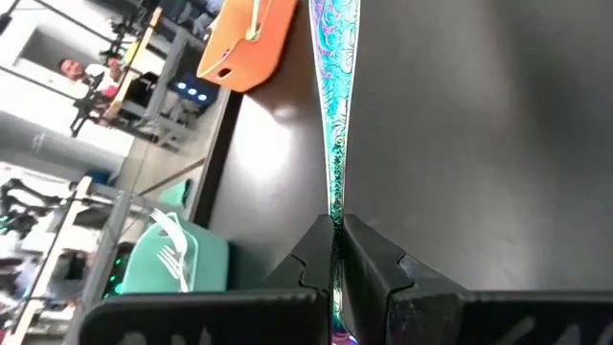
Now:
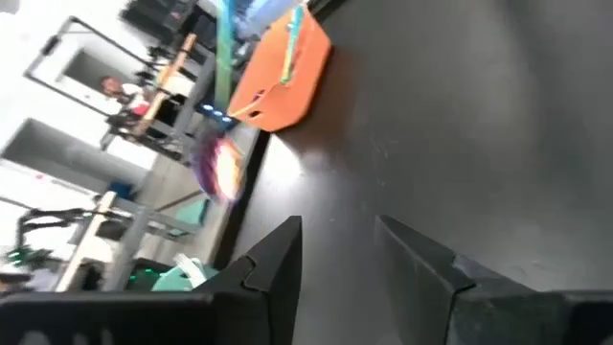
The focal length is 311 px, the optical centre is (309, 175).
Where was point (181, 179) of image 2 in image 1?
[160, 162]
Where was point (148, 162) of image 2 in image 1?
[124, 147]
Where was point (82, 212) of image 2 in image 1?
[58, 200]
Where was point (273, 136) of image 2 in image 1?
[244, 97]
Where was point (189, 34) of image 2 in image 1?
[155, 8]
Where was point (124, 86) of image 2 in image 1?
[90, 68]
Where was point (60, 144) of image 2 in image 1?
[26, 133]
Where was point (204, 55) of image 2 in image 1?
[173, 30]
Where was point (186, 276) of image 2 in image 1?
[166, 234]
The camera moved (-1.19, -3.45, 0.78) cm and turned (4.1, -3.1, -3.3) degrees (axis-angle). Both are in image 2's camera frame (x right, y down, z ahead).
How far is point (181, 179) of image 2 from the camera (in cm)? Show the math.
In image 1: (160, 162)
Lens distortion: small
Corrected for the turn = (160, 162) rotated by (-4.1, 3.1, 3.3) degrees = (181, 176)
Disparity in y = 176 - 179 = -3 px, too small to triangulate
Estimated depth: about 403.4 cm
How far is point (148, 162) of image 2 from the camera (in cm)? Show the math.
In image 1: (124, 147)
Lens distortion: small
Corrected for the turn = (124, 147) rotated by (-4.1, 3.1, 3.3) degrees = (148, 160)
Disparity in y = 160 - 162 = -2 px, too small to triangulate
Estimated depth: about 473.0 cm
